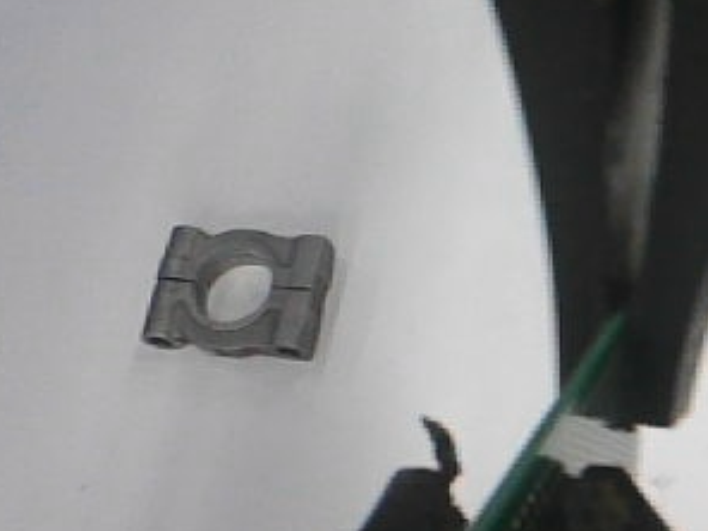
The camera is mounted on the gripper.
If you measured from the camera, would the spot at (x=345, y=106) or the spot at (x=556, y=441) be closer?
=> The spot at (x=556, y=441)
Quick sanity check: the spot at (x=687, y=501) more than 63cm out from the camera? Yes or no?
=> No
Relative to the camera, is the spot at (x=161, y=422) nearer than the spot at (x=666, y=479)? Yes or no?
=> No
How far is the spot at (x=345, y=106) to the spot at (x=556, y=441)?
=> 28.5cm
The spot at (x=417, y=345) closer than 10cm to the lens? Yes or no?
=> No
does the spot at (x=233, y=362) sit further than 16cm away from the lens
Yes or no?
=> Yes
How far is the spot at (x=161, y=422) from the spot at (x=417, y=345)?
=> 7.9cm
